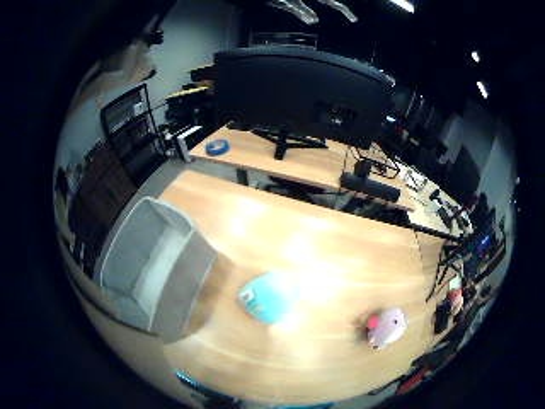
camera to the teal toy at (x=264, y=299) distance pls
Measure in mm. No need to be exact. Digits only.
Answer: 215
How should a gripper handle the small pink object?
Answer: It should close slowly around the sides of the object and apply only light pressure.
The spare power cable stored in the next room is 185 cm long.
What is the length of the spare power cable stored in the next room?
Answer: 185 cm
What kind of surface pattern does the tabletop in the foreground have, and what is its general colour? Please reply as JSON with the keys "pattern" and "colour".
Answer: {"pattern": "wood grain", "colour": "light tan"}
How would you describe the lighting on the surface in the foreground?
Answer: The foreground surface is brightly lit, with overexposed glare near its centre.
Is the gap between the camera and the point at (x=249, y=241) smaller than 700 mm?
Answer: Yes.
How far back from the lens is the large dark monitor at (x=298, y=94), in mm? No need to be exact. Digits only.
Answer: 445
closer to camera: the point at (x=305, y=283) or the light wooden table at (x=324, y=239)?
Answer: point at (x=305, y=283)
